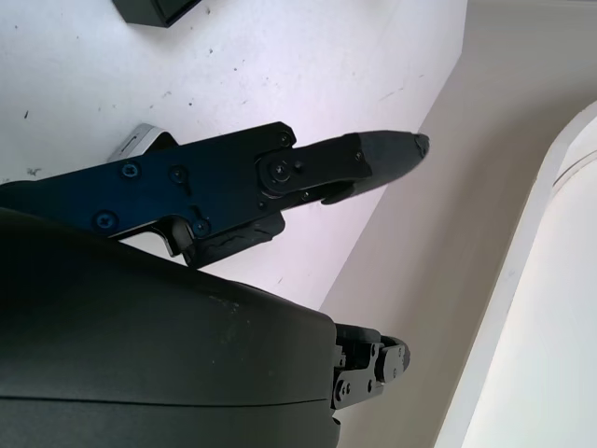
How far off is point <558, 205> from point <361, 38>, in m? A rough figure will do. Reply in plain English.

Straight-line distance, point <361, 38> to point <558, 205>: 0.64 m.

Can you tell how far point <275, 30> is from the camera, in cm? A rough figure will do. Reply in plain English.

Measured from the camera, point <275, 30> is 33 cm away.

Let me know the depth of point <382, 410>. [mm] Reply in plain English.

Measured from the camera, point <382, 410> is 702 mm away.

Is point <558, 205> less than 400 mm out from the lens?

No

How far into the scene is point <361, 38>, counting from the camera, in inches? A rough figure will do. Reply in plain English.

Relative to the camera, point <361, 38> sits at a depth of 18 in.

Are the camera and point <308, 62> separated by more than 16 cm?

Yes

